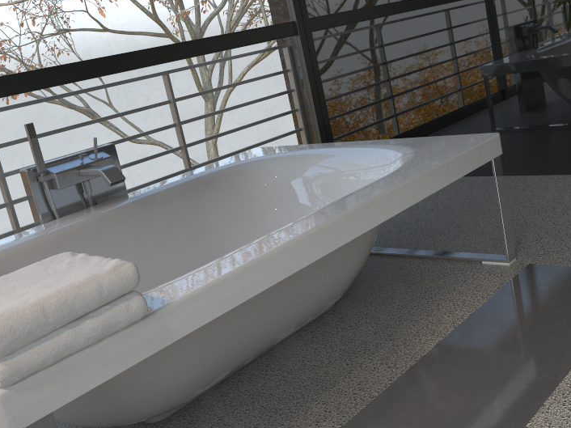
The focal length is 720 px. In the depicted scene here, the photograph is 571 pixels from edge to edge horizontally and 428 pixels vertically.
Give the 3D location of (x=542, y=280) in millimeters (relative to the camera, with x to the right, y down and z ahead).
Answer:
(906, 235, 2498)

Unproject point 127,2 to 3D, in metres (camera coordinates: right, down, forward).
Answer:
(-1.18, -1.58, 5.36)

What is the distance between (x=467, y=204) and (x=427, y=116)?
2.62 ft

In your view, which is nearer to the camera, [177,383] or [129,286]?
[129,286]

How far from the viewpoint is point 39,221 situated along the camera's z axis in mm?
2836

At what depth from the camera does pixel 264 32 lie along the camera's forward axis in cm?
439

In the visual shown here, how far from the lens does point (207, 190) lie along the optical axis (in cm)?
308

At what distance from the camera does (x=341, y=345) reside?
7.76 ft

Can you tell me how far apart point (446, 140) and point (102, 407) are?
1.54 m

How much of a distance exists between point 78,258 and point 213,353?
59 centimetres

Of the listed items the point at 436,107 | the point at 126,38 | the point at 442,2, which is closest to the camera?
the point at 442,2

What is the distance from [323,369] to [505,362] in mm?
548

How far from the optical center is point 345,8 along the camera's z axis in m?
4.34

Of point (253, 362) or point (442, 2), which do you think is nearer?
point (253, 362)

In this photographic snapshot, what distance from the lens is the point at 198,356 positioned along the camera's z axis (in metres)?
1.99

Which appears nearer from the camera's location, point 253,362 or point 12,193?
point 253,362

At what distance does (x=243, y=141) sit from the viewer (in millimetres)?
6067

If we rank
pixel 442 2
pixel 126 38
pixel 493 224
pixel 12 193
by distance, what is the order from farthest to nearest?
pixel 126 38
pixel 12 193
pixel 442 2
pixel 493 224

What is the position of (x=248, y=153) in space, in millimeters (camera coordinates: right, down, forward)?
(-174, -288, 3407)

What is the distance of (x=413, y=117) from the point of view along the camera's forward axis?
14.0 ft

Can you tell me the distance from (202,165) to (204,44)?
3.13 metres

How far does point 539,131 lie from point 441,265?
1.32 meters

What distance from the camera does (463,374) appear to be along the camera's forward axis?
2010 mm
